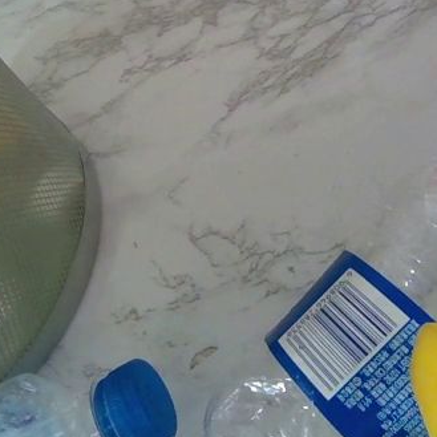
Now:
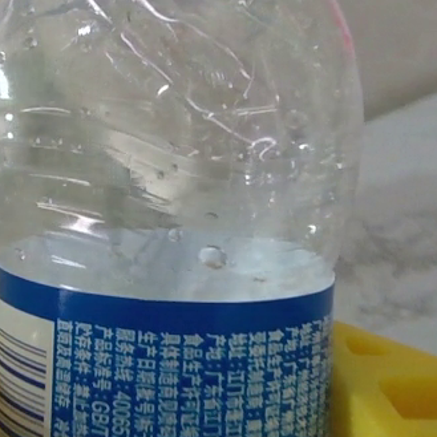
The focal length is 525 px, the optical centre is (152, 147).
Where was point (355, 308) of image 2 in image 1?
[121, 73]
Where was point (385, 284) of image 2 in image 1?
[150, 44]
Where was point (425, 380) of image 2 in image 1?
on the gripper
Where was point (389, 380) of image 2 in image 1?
on the gripper
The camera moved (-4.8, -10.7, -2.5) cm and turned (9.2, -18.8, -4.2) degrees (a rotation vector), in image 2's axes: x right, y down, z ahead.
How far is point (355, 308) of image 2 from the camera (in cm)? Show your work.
Match in image 1: (121, 73)
Lens distortion: small
With the camera's turn undone = (121, 73) rotated by (-9.2, 18.8, 4.2) degrees = (299, 162)
Shift in y = 162 - 308 = -146 px
Pixels from centre = 162 - 147 = 15 px
Depth = (focal length * move down - pixels from centre * move ahead) / shift = (525 * (-10.7) - 15 * (-2.5)) / (-146) = (-5617.5 - (-37.5)) / (-146) = -5580 / (-146) = 38.2 cm
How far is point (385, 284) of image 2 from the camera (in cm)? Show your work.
Match in image 1: (150, 44)
Lens distortion: small
With the camera's turn undone = (150, 44) rotated by (-9.2, 18.8, 4.2) degrees = (332, 134)
Shift in y = 134 - 284 = -150 px
Pixels from centre = 134 - 147 = -13 px
Depth = (focal length * move down - pixels from centre * move ahead) / shift = (525 * (-10.7) - (-13) * (-2.5)) / (-150) = (-5617.5 - 32.5) / (-150) = -5650 / (-150) = 37.7 cm
